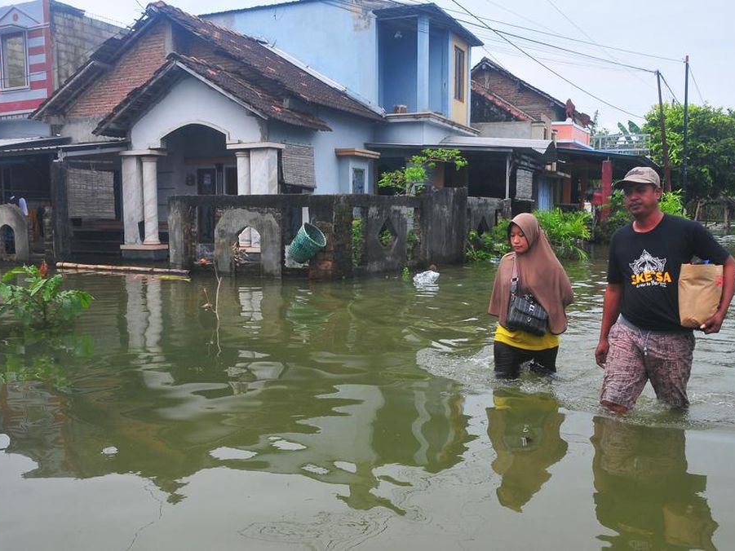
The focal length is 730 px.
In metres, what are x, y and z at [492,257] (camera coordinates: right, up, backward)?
(2.98, 0.44, -17.52)

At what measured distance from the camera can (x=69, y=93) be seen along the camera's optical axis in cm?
2016

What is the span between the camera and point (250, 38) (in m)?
21.8

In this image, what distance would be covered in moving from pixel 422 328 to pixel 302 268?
5224mm

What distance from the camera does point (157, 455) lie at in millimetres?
4458

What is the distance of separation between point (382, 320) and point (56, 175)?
11.3 metres

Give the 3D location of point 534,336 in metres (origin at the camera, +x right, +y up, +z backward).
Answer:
(1.36, -0.49, -5.96)

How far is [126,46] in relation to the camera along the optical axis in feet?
64.9

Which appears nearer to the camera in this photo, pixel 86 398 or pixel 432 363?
pixel 86 398

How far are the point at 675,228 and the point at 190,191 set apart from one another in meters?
17.7

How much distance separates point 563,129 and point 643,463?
32147 mm

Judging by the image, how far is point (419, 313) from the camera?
389 inches

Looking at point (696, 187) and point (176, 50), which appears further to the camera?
point (696, 187)

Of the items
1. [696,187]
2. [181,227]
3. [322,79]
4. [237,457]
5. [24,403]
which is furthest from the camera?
[696,187]

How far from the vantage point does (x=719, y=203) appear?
158 ft

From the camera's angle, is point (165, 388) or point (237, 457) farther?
point (165, 388)

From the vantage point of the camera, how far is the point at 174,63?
16307 millimetres

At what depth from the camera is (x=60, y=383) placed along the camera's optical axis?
6138mm

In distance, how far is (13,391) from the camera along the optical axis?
231 inches

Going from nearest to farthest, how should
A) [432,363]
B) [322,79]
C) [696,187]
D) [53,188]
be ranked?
[432,363] < [53,188] < [322,79] < [696,187]

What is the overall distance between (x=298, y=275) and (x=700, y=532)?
423 inches

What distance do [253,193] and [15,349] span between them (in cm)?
964

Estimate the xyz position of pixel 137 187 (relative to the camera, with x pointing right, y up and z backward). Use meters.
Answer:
(-5.73, 2.19, -18.37)
